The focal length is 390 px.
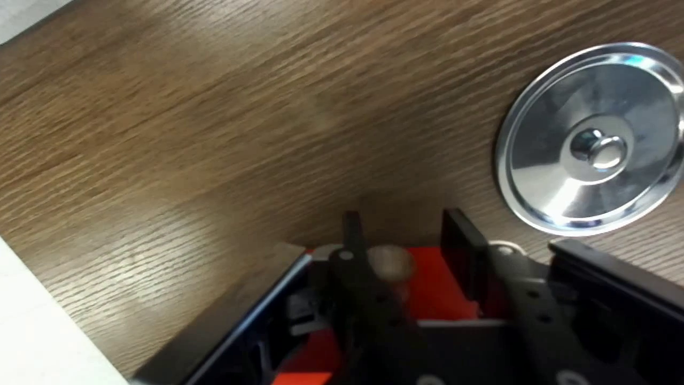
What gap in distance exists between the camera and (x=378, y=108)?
186 millimetres

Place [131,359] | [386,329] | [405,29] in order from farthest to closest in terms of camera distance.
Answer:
[131,359]
[405,29]
[386,329]

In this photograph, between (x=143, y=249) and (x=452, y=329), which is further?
(x=143, y=249)

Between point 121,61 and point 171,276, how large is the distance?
119 millimetres

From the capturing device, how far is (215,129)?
7.64 inches

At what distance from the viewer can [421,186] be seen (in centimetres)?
20.1

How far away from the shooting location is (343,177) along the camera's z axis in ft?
0.659

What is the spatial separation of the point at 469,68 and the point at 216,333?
0.152m

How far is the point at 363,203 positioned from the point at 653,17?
149mm

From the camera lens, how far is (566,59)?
17.1 cm

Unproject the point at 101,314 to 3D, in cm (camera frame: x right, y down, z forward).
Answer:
(-14.9, 7.4, 24.2)

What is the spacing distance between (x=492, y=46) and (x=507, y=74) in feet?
0.048

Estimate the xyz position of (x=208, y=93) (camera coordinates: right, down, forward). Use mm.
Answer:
(-65, -48, 187)

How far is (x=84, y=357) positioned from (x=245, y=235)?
15.7 centimetres

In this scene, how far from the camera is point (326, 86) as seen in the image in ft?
0.602

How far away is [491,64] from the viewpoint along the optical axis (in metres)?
0.176

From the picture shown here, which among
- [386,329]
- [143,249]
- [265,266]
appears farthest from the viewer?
[143,249]

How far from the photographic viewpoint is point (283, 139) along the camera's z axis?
7.65 inches

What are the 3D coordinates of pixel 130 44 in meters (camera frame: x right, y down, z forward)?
(-0.098, -0.069, 0.180)

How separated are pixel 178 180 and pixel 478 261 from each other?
0.505ft

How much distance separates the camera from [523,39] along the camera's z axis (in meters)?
0.171

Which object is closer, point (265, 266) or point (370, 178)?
point (265, 266)

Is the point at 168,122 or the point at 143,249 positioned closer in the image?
the point at 168,122
